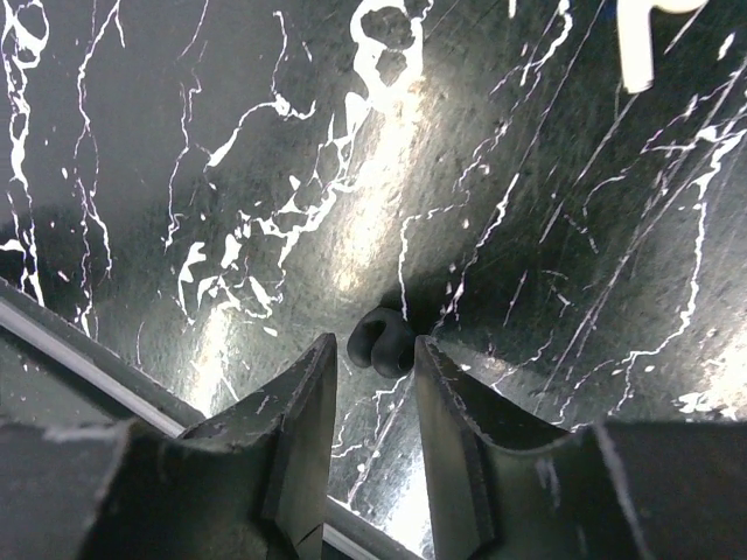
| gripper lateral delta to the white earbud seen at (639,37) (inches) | 2.5 to the right |
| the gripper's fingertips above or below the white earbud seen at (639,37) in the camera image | below |
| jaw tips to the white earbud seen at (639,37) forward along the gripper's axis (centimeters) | 3.3 |
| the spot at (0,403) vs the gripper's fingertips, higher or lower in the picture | lower |
